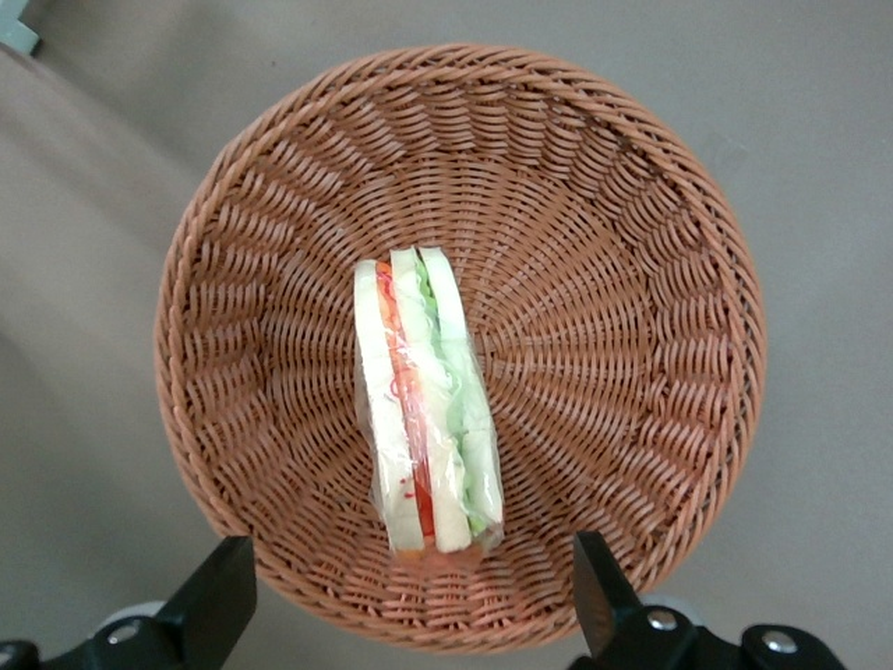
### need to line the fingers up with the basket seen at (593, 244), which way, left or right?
right

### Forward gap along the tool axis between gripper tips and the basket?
0.142 m

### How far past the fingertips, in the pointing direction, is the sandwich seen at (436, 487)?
0.042 m

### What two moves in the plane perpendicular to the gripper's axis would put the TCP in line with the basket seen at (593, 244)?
0.090 m to the right and 0.083 m up

